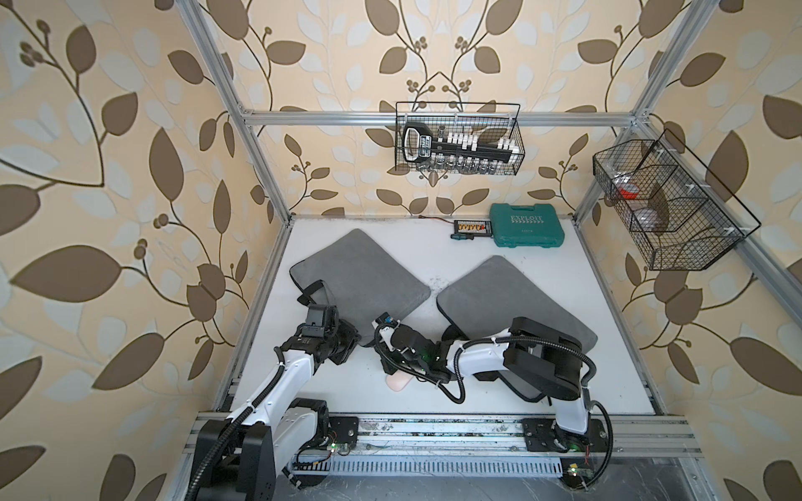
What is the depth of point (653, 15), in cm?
75.2
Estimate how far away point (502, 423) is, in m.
0.780
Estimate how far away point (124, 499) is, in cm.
59.2
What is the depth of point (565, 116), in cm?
93.0
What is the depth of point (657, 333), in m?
0.871
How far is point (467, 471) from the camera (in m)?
0.712
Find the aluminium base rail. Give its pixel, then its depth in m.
(399, 437), 0.762 m
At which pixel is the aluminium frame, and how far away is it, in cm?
(790, 298), 53.5 cm
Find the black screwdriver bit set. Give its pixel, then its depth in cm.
(463, 229), 117.3 cm
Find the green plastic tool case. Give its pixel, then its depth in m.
(539, 226), 1.143 m
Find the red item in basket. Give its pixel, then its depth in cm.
(628, 191), 82.3 cm
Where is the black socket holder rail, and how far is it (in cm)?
(418, 145), 86.8 cm
